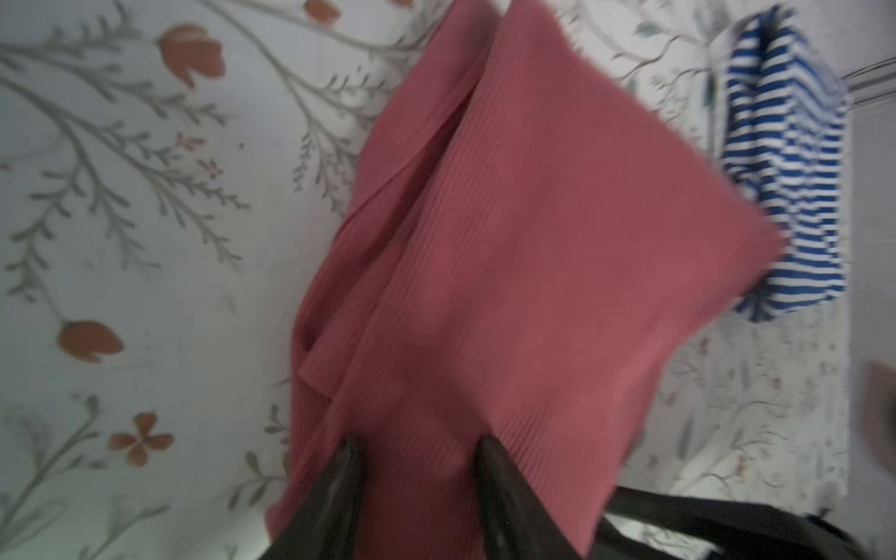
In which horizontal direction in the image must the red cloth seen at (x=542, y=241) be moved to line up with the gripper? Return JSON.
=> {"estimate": "left"}
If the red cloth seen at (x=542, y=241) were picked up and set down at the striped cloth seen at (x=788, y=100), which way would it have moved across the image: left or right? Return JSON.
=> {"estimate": "right"}
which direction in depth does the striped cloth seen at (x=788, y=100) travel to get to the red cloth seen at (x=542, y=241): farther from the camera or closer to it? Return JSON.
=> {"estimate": "closer"}
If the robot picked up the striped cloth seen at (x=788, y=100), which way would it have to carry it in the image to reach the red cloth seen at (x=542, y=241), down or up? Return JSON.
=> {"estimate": "down"}
